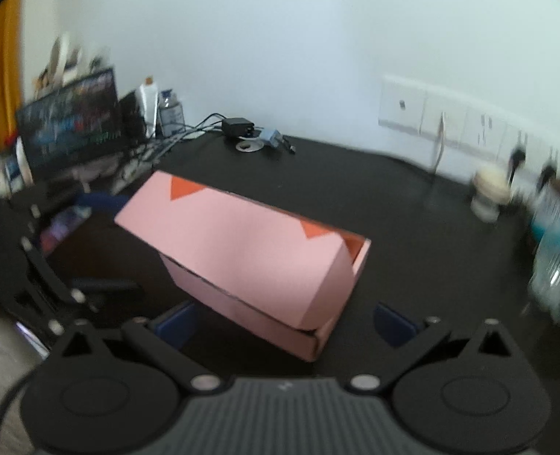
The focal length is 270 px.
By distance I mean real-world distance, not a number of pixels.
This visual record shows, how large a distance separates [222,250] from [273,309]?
47mm

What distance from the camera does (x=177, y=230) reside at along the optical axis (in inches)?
6.70

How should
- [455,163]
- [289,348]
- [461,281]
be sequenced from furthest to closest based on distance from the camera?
[455,163] > [461,281] > [289,348]

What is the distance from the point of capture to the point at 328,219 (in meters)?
0.360

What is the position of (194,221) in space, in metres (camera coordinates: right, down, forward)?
(-0.055, -0.004, 0.170)

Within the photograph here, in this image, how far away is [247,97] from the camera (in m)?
0.599

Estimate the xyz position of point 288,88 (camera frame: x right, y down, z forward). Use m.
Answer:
(0.018, -0.308, 0.539)

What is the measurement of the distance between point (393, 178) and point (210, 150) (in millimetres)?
369

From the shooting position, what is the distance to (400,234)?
1.099 ft

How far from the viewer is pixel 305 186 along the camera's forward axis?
42.2 cm

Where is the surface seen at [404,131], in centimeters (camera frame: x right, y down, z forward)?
(24.8, -19.4, 47.3)

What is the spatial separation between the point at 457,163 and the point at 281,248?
48.5cm

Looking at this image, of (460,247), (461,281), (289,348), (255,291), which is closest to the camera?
(255,291)

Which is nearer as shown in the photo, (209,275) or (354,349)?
(209,275)

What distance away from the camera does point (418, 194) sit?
1.327 ft

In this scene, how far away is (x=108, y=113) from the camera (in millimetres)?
557

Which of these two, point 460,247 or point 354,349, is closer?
point 354,349

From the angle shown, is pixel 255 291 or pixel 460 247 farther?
pixel 460 247

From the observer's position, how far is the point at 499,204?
373 mm

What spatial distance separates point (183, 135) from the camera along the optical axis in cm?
66.1

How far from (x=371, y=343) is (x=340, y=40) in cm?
51.5

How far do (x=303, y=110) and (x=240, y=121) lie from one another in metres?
0.144

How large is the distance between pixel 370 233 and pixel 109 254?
0.355m
